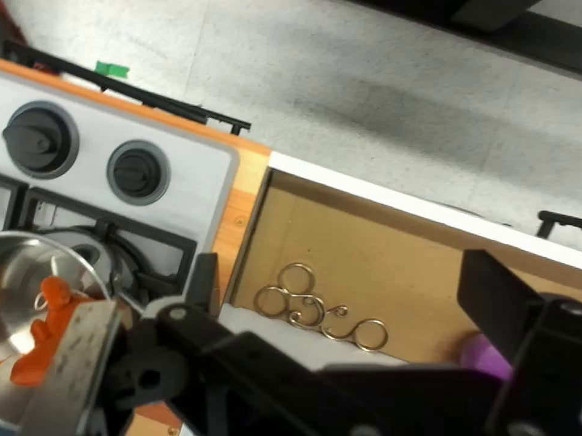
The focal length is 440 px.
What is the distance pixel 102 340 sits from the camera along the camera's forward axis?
0.321 ft

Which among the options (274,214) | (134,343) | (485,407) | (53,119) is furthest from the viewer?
(274,214)

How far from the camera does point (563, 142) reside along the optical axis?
890 millimetres

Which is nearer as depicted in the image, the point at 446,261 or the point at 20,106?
the point at 20,106

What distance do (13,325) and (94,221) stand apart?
9.9 centimetres

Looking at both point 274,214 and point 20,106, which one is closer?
point 20,106

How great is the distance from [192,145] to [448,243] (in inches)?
10.45

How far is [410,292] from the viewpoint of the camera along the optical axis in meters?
0.456

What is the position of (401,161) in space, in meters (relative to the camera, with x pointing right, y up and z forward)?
(0.219, 0.114, 0.909)

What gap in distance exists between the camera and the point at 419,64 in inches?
34.84

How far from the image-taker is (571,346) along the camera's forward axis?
100 millimetres

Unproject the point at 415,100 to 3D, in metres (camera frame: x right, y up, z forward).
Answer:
(0.243, 0.232, 0.893)

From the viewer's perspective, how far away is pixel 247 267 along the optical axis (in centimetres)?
45.6

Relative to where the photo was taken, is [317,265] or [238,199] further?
[317,265]

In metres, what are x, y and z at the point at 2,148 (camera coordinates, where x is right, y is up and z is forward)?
(-0.225, 0.055, 0.333)

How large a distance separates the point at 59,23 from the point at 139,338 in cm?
101.2

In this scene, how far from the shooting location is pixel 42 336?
0.292 metres

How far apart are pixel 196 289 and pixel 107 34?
946 millimetres

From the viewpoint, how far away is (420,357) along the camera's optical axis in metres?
0.470

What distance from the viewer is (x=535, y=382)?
8.7cm

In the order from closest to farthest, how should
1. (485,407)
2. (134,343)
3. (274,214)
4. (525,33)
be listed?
1. (485,407)
2. (134,343)
3. (274,214)
4. (525,33)

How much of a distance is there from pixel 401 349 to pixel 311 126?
55.1cm

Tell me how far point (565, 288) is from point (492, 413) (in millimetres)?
413
